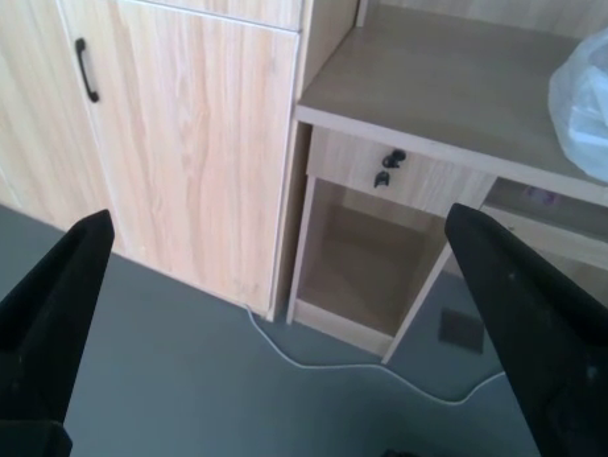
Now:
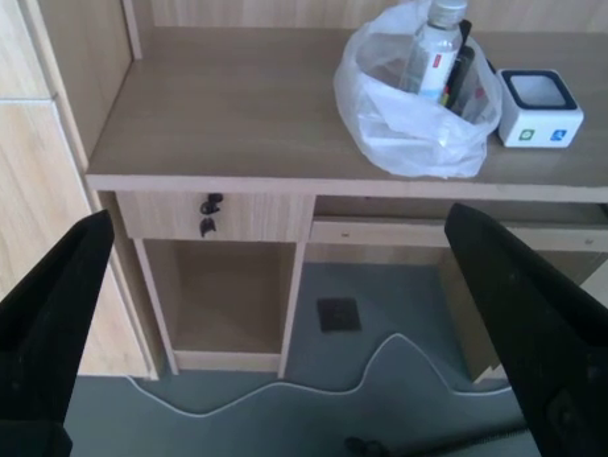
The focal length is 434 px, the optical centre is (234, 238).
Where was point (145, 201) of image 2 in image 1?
[335, 141]
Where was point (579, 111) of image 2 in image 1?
out of view
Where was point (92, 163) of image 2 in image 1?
[303, 98]
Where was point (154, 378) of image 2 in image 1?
[270, 319]
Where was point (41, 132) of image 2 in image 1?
[278, 59]
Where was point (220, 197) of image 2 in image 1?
[404, 156]
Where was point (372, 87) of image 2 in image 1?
[600, 81]
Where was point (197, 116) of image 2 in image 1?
[402, 83]
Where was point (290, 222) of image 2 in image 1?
[461, 198]
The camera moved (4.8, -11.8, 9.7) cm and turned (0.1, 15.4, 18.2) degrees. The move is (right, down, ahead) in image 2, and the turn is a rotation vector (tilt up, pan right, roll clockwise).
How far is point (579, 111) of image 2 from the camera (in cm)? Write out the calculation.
Match in image 1: out of view, so can't triangulate
Estimated depth: about 60.9 cm
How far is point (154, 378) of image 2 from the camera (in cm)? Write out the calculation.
Match in image 1: (270, 319)
Lens distortion: small
Corrected for the turn = (270, 319) rotated by (-0.1, -15.4, -18.2) degrees = (178, 323)
Parallax in y = 323 - 378 = -55 px
Pixels from centre = 323 - 238 = 85 px
Depth = (focal length * move down - pixels from centre * move ahead) / parallax = (434 * (-11.8) - 85 * 9.7) / (-55) = (-5121.2 - 824.5) / (-55) = -5945.7 / (-55) = 108.1 cm
